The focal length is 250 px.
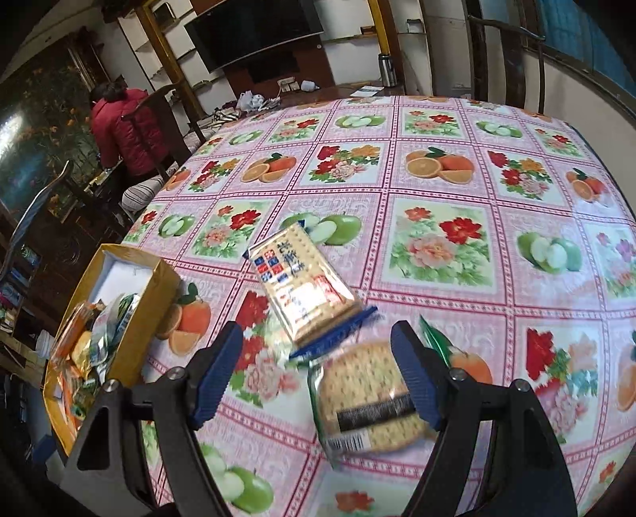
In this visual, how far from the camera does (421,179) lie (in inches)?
9.16

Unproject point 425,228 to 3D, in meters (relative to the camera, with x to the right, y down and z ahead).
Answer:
(0.095, -0.029, 0.196)

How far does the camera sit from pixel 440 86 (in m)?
1.382

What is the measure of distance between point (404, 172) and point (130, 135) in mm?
1263

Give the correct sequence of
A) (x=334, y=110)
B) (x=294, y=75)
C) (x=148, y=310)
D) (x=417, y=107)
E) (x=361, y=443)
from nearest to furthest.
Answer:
1. (x=361, y=443)
2. (x=148, y=310)
3. (x=417, y=107)
4. (x=334, y=110)
5. (x=294, y=75)

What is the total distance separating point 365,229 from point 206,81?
280.2cm

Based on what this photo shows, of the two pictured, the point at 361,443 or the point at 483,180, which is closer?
the point at 361,443

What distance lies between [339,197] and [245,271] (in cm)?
12.0

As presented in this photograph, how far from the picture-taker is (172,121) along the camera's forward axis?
3.067 ft

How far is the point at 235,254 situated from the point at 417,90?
6.868ft

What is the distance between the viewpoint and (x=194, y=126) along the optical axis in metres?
1.094

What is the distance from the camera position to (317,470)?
0.372 ft

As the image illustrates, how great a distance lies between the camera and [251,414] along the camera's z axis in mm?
146

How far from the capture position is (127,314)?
0.219 m

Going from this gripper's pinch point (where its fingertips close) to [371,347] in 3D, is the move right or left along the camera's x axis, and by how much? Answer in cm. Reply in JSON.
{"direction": "right", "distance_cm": 3.4}

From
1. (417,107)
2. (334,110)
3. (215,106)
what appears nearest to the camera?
(417,107)

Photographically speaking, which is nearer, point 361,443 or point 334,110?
point 361,443

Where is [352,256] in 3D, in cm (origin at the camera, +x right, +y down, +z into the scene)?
(3.0, -0.5, 20.1)

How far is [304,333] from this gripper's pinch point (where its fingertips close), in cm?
3.4

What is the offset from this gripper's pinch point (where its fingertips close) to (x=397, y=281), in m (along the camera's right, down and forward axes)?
(0.060, -0.022, 0.047)

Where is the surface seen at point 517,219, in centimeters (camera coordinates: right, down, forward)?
(19.2, -4.1, 17.2)

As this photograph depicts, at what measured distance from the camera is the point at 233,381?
16.4 cm

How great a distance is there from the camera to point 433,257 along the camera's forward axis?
0.584 feet

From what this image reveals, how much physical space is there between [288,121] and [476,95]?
170.4 centimetres

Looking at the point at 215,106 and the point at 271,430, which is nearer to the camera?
the point at 271,430

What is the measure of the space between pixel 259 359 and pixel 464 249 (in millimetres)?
184

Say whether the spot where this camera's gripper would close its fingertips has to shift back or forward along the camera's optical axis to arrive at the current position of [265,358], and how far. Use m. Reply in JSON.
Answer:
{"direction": "forward", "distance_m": 0.041}
